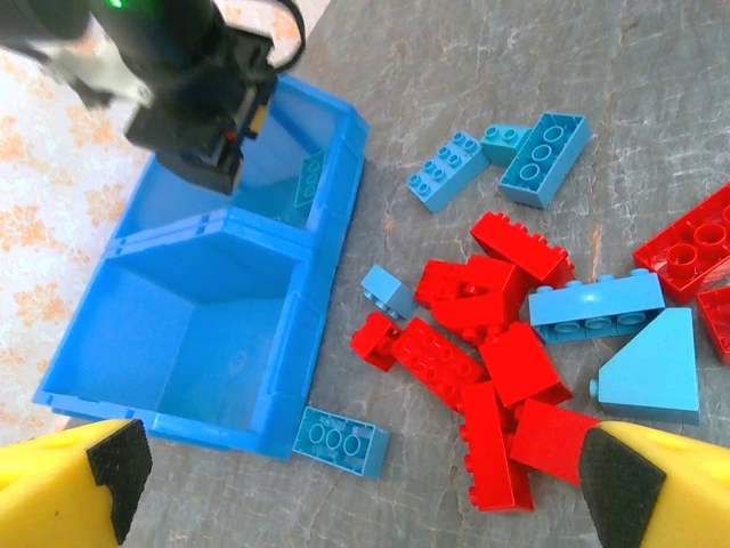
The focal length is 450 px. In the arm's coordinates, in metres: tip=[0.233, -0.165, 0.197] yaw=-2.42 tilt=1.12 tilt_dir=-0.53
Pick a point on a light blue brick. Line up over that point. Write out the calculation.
Light blue brick: at (445, 176)
Spot straight below the gripper: (573, 514)
Error right in the picture ≈ -0.033 m
Error up in the picture ≈ 0.237 m
Picture right, in the arm's axes = (cos(yaw), sin(yaw)) = (cos(-2.42), sin(-2.42)) = (-0.751, -0.661)
Picture up, in the arm's axes = (-sin(yaw), cos(yaw)) = (0.661, -0.751)
Move = error right * picture right + error up * picture up = -0.033 * (-0.751, -0.661) + 0.237 * (0.661, -0.751) = (0.181, -0.156) m
New position = tip + move = (0.233, -0.165) + (0.181, -0.156) = (0.414, -0.321) m
Length of the move = sqrt(0.181^2 + (-0.156)^2) = 0.239 m
Lined up to begin with (within 0.02 m)? 0.239 >= 0.02, so no
